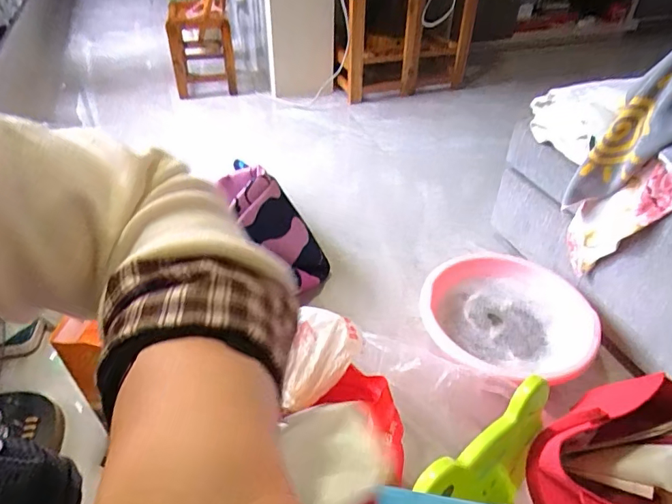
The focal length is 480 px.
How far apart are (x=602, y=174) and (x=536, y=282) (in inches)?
12.32

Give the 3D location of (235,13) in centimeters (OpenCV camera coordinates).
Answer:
(-54.2, -128.5, 257.2)

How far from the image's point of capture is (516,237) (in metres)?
1.500

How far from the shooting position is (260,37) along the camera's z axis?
7.826 feet

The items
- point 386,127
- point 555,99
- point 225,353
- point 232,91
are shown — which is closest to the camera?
point 225,353

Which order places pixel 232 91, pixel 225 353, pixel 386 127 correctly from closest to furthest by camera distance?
pixel 225 353
pixel 386 127
pixel 232 91

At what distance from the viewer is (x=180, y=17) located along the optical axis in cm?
216.7

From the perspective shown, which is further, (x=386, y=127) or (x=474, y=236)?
(x=386, y=127)

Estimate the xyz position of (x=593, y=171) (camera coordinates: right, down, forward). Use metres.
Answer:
(0.615, -0.191, 1.138)

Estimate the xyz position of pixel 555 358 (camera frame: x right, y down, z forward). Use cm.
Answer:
(50.7, 24.7, 110.3)

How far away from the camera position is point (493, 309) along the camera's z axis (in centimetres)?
121.5

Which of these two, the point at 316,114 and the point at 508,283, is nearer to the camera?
the point at 508,283

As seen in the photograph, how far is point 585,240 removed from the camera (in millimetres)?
1203

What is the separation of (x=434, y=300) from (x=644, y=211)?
511 millimetres

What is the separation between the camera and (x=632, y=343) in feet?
3.750

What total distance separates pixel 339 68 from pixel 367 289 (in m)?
1.282

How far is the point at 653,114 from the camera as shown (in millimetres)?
1004

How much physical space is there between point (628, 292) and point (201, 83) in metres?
2.382

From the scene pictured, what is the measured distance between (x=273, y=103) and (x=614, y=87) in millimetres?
1473

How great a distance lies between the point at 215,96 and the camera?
2.522 metres

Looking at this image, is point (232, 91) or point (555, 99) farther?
point (232, 91)

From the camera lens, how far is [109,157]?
0.806ft

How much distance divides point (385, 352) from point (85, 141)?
31.88 inches
